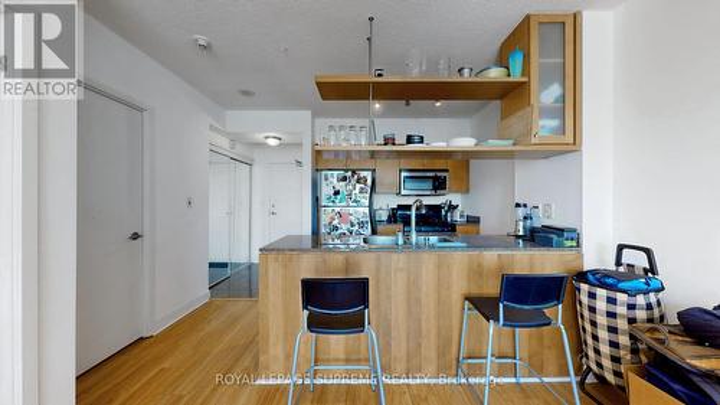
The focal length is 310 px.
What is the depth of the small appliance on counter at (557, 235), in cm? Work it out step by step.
Edges: (529, 235), (579, 237)
Real size ≈ 34.6 cm
Size in pixels = √((579 − 529)² + (237 − 235)²) = 50 px
Distance from the camera = focal length × real size / size in pixels = 310 × 34.6 / 50 = 214.5 cm
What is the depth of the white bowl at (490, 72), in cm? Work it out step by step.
Edges: (475, 73), (509, 73)
Real size ≈ 23.6 cm
Size in pixels = 509 − 475 = 34 px
Distance from the camera = focal length × real size / size in pixels = 310 × 23.6 / 34 = 215.2 cm
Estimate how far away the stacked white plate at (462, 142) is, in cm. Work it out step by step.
Edges: (448, 141), (477, 141)
Real size ≈ 20.8 cm
Size in pixels = 477 − 448 = 29 px
Distance from the camera = focal length × real size / size in pixels = 310 × 20.8 / 29 = 222.3 cm
